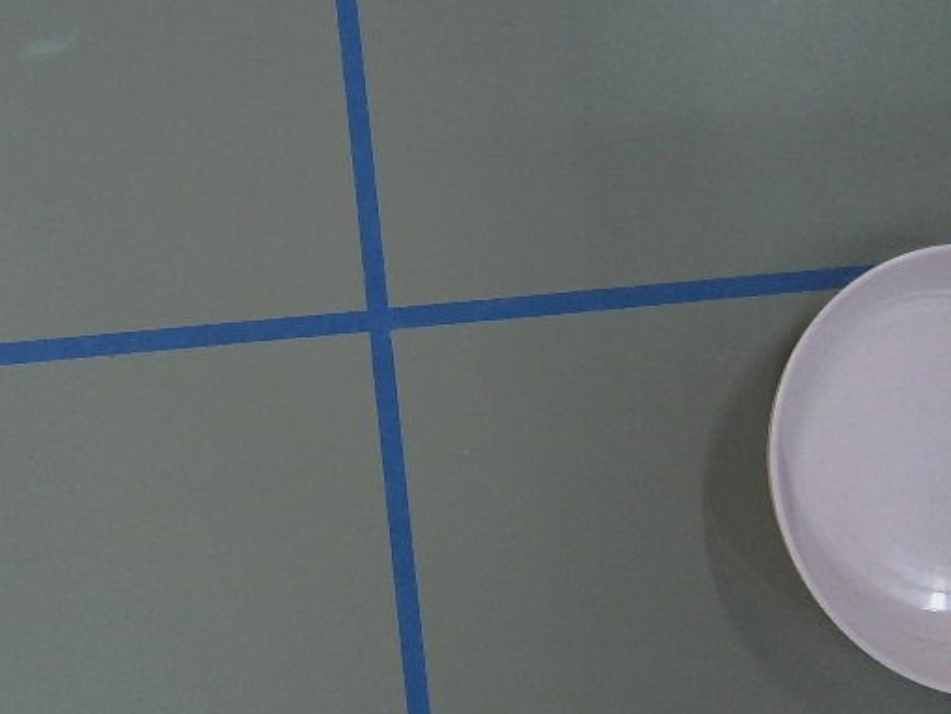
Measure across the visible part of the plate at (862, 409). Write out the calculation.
Physical size ≈ 15.9 cm
Edge pixels: (859, 278), (859, 644)
Apparent size = 644 - 278 = 366 px
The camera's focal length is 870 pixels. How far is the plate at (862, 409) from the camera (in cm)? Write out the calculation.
Distance from the camera = focal length × physical size / apparent size = 870 × 15.9 / 366 = 37.8 cm
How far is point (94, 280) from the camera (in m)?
0.397
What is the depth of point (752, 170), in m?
0.414
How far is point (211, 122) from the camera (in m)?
0.405
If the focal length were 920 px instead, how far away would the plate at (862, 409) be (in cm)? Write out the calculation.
Distance from the camera = focal length × physical size / apparent size = 920 × 15.9 / 366 = 40.0 cm
